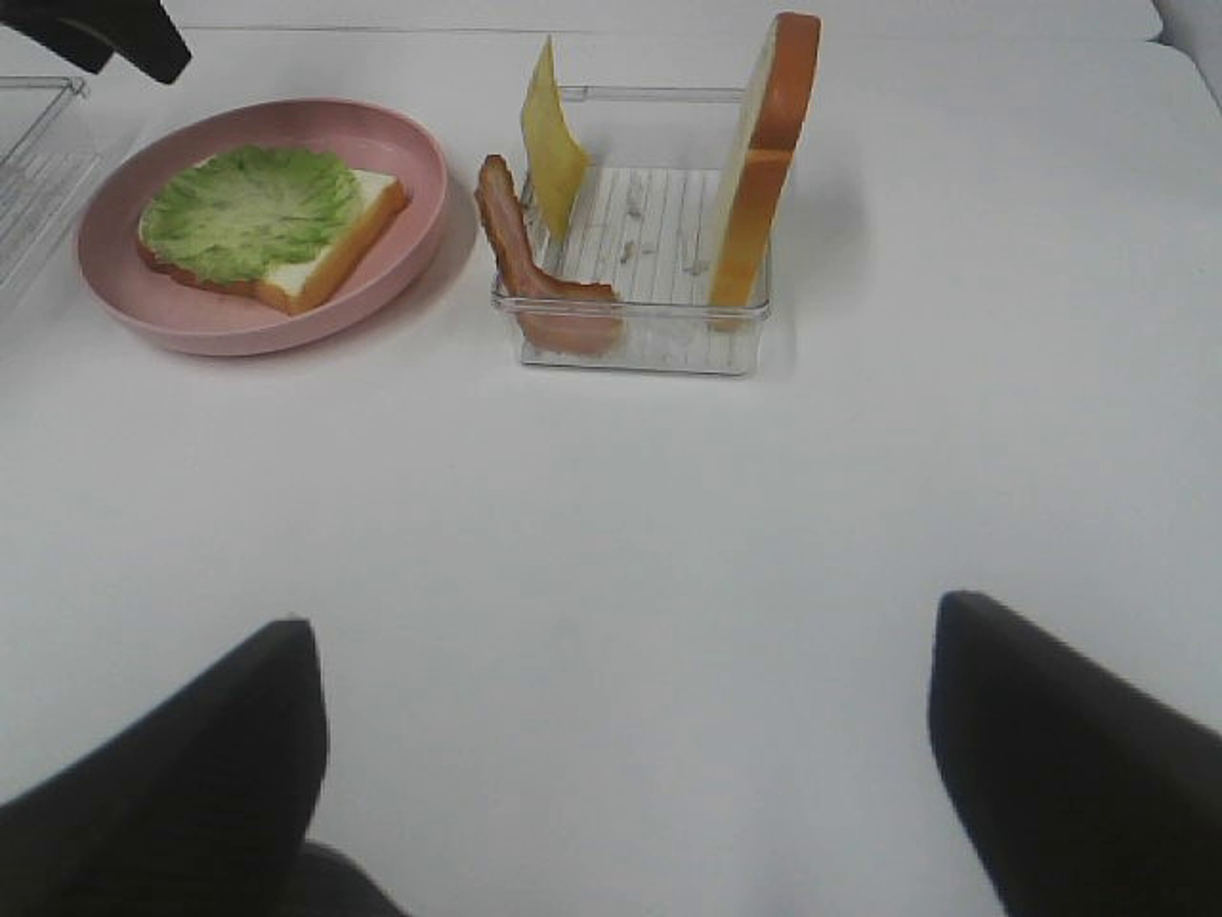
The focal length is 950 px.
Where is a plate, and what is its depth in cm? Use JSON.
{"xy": [188, 319], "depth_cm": 51.2}
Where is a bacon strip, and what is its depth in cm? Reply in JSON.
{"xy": [587, 335], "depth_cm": 46.7}
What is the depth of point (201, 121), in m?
0.593
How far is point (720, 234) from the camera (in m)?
0.468
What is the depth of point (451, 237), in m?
0.559
